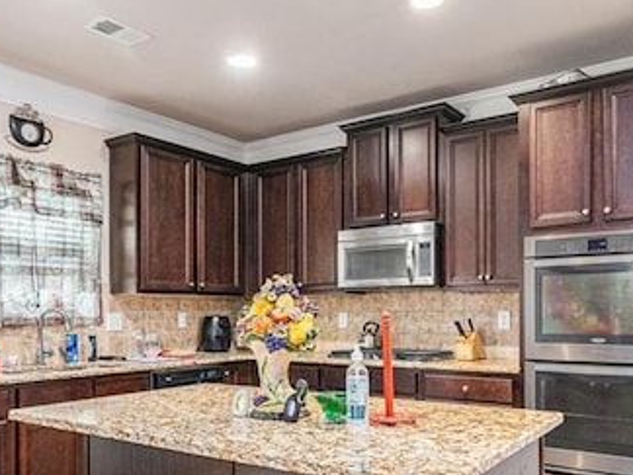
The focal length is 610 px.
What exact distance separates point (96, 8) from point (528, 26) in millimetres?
2281

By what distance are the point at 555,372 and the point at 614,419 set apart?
1.25 ft

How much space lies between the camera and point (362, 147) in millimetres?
4706

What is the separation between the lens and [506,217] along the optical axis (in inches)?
160

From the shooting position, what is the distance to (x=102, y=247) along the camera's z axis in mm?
4546

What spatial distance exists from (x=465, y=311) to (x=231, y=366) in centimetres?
181

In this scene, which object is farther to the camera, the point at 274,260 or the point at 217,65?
the point at 274,260

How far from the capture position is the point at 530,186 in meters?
3.71

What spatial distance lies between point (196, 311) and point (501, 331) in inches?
101

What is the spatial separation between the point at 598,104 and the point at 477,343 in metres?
1.72

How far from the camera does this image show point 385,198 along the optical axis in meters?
4.54

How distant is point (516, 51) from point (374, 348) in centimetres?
226

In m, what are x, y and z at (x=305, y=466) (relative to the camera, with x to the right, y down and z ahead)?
(-0.03, 0.54, 1.42)

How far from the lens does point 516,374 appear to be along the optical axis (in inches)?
142

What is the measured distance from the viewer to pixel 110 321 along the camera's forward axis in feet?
14.9

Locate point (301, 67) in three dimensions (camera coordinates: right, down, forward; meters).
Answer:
(-0.09, -1.08, 4.03)

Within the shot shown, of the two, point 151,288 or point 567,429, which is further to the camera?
point 151,288

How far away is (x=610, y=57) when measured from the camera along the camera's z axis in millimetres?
3873

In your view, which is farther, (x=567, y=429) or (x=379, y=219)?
(x=379, y=219)

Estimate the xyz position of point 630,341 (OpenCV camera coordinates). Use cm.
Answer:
(166, 55, 321)

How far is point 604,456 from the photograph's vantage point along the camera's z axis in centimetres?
323

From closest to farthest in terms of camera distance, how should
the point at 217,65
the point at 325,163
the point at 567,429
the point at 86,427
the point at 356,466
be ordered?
the point at 356,466 → the point at 86,427 → the point at 567,429 → the point at 217,65 → the point at 325,163

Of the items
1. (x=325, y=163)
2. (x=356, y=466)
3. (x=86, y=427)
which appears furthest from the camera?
(x=325, y=163)
